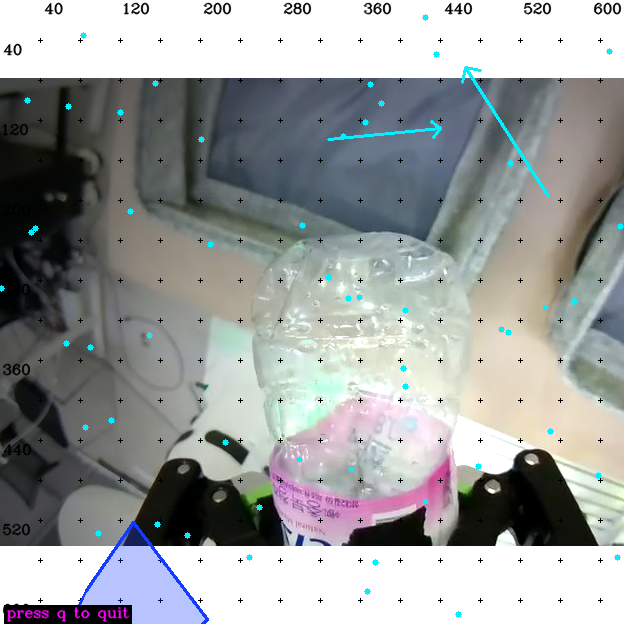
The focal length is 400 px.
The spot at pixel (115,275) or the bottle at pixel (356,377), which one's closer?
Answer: The bottle at pixel (356,377)
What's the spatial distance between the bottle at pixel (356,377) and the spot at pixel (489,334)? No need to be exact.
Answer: 30 cm
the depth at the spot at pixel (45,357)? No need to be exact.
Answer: 155 cm
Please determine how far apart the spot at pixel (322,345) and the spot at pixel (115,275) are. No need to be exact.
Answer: 188 cm
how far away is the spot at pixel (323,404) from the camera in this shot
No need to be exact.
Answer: 9 cm
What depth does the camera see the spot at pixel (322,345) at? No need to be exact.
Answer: 9 cm
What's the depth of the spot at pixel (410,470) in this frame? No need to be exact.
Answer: 8 cm
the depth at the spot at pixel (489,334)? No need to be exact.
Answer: 35 cm
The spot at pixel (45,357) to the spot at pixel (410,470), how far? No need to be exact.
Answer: 191 cm
